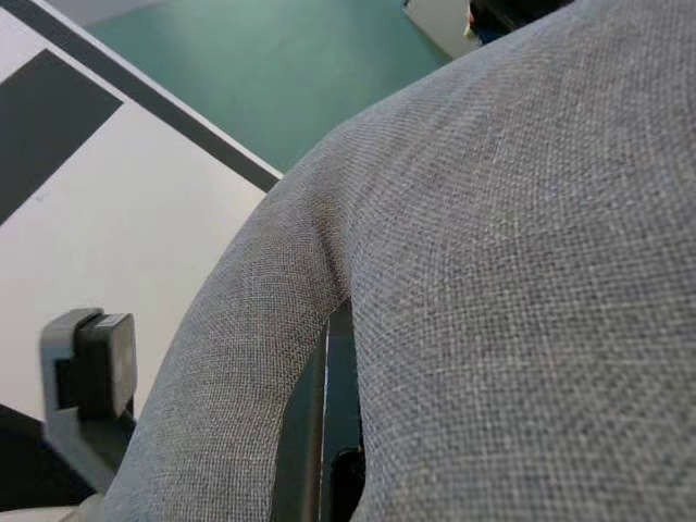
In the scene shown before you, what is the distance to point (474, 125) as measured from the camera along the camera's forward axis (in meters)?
0.081

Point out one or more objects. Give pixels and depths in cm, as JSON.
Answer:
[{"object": "pillow fabric", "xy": [489, 272], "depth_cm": 6.5}]

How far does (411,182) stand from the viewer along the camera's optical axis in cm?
7.9

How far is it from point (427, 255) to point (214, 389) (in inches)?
2.87

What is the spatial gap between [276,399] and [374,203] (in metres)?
0.052

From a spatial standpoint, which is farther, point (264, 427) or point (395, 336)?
point (264, 427)

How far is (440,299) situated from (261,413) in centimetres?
6.0

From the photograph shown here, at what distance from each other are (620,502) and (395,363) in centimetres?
5.8

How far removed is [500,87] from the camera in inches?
3.27

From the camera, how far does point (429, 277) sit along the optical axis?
63 millimetres

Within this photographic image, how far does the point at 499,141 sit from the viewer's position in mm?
80

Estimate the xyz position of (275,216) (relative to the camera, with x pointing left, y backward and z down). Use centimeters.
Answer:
(2.0, -12.7, -1.1)

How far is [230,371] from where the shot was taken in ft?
0.368

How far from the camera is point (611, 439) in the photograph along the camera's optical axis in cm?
8.7

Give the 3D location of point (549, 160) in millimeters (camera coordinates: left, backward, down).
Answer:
(-34, -74, -16)

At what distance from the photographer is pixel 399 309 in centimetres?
6.9

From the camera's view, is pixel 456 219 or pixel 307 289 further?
pixel 307 289
